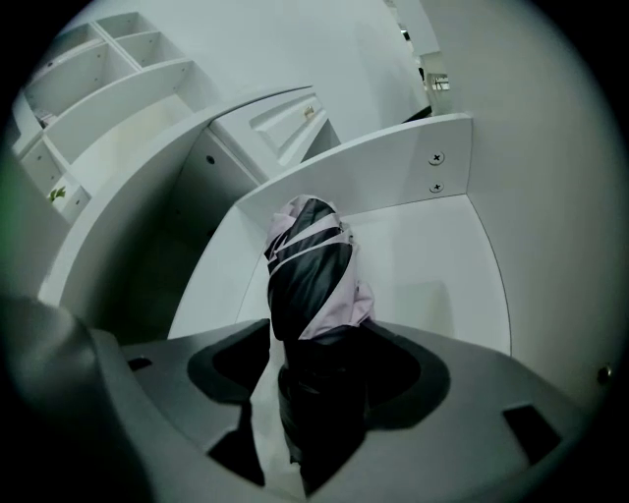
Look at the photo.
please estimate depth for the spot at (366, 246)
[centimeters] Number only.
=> 14.4
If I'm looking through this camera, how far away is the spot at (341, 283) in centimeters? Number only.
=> 9.6
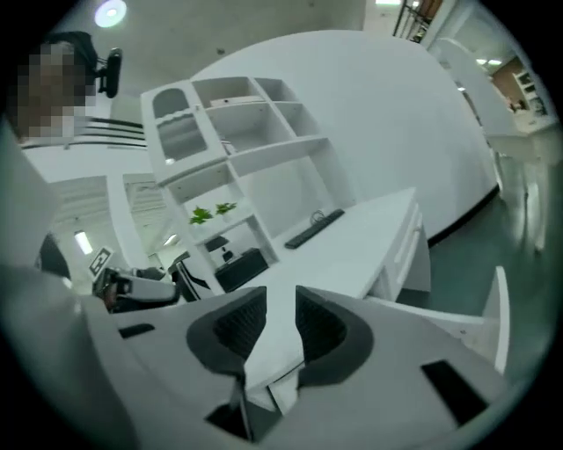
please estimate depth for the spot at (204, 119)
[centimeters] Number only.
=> 43.5
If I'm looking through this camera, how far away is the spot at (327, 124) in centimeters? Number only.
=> 72.3
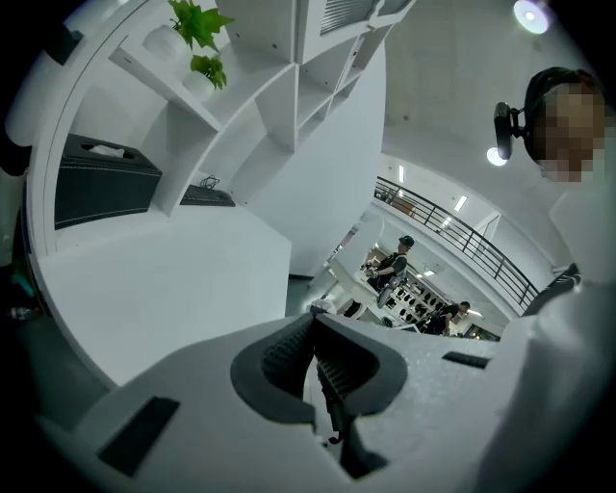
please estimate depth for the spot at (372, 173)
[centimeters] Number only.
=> 191.1
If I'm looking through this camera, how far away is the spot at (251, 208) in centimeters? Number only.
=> 90.8
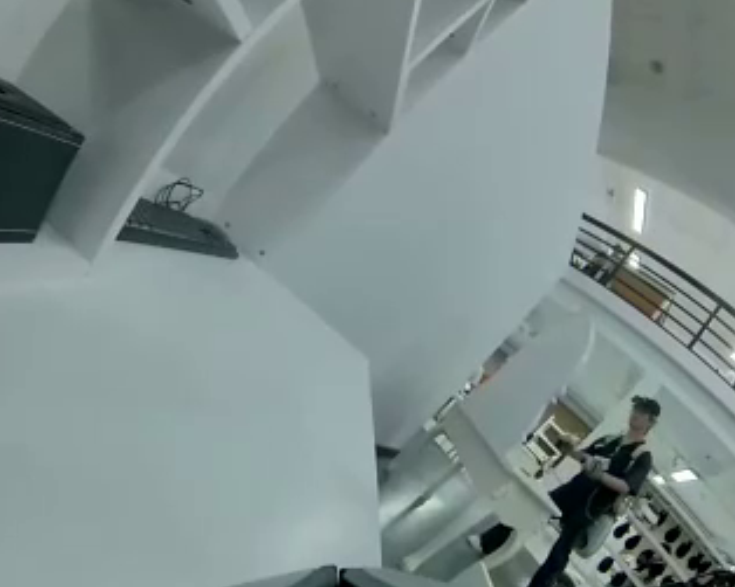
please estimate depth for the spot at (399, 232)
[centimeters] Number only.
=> 117.6
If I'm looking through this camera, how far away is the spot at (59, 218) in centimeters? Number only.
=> 25.3
